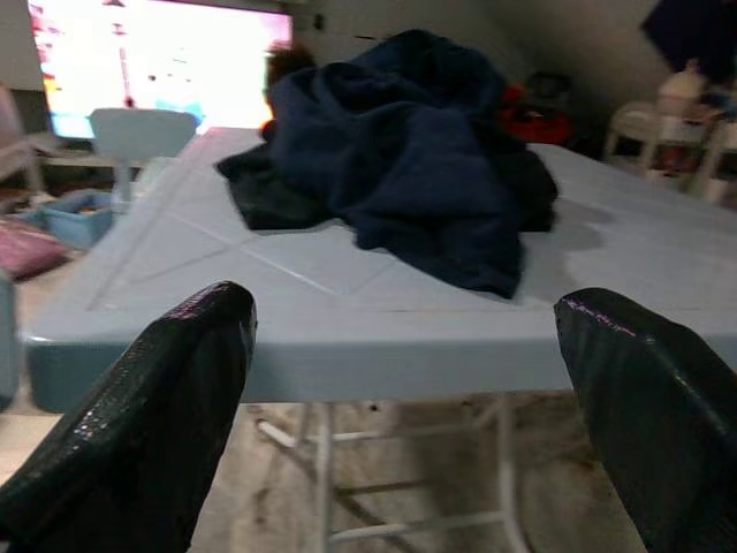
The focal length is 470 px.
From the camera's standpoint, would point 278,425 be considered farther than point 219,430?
Yes

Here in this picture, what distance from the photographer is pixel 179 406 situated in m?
0.067

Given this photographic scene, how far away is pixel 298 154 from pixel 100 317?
0.715 feet

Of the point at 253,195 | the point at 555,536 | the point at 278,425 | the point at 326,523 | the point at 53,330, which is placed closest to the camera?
the point at 53,330

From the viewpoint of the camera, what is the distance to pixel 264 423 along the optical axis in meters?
1.120

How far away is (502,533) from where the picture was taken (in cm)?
93.2

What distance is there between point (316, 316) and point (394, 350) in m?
0.052

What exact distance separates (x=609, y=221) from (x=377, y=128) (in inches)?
11.81

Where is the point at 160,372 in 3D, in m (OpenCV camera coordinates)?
(-0.029, 0.014, 0.064)

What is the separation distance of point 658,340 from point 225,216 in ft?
1.268

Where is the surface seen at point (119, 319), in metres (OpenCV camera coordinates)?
(-0.133, 0.025, 0.247)

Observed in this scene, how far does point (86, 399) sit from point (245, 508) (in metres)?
1.035

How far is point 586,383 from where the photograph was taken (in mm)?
90

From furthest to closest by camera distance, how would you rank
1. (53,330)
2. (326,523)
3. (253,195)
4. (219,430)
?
(326,523), (253,195), (53,330), (219,430)

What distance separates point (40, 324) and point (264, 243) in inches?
6.34

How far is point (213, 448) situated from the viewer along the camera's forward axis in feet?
0.262

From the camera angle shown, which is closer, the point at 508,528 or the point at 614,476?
the point at 614,476

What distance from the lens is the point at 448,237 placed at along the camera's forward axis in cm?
34.3

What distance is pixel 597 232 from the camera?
47.3cm

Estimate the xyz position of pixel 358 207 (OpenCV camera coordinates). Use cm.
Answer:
(-0.8, -5.4, 38.4)

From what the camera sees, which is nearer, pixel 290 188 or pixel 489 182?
pixel 489 182

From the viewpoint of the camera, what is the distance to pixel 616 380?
81 mm

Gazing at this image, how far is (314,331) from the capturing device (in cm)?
25.5
